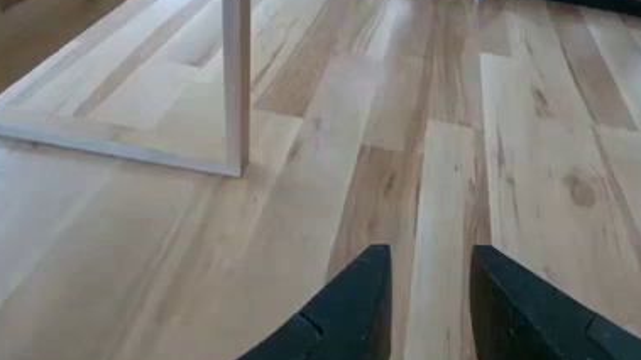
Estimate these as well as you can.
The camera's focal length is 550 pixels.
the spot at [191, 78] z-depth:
42.7 centimeters
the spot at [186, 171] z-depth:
34.0 centimeters
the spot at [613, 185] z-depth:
36.1 centimeters
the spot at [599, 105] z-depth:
45.0 centimeters
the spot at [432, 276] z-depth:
28.5 centimeters
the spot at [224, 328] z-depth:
25.3 centimeters
